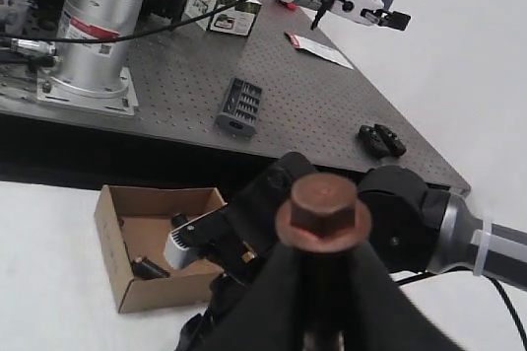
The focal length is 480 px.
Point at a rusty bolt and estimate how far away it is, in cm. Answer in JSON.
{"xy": [322, 219], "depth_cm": 9.0}
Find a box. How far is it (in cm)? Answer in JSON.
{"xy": [132, 216], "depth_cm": 61.6}
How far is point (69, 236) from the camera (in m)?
0.55
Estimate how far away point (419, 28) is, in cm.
127.8
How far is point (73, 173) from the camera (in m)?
0.66
